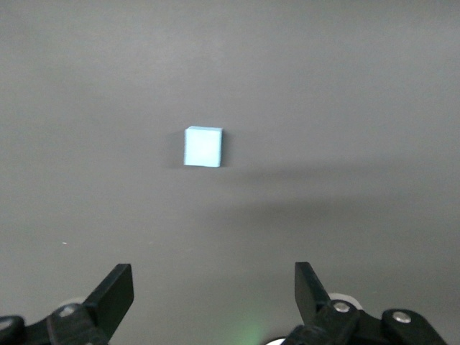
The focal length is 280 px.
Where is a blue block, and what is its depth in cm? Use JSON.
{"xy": [203, 140], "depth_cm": 47.4}
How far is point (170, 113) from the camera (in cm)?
51.8
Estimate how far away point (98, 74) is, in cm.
50.0
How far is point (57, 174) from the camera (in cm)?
54.8
